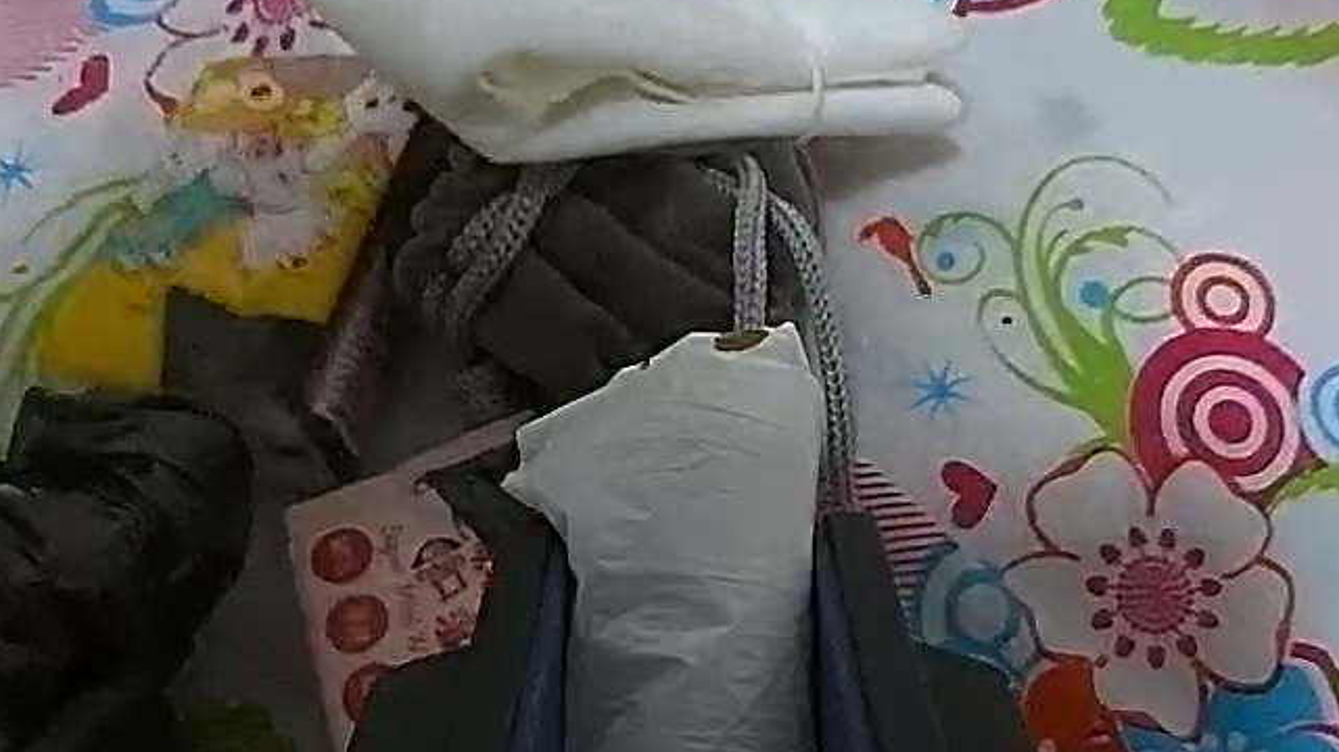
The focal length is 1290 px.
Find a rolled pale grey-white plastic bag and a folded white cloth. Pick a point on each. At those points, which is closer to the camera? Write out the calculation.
Rolled pale grey-white plastic bag: pixel (686, 682), depth ≈ 10.5 cm
Folded white cloth: pixel (654, 34), depth ≈ 17.5 cm
Compare the depths: 10.5 < 17.5
Closer to the camera: rolled pale grey-white plastic bag
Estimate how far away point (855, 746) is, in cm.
8.7
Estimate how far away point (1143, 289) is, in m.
0.197
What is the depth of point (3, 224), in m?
0.241
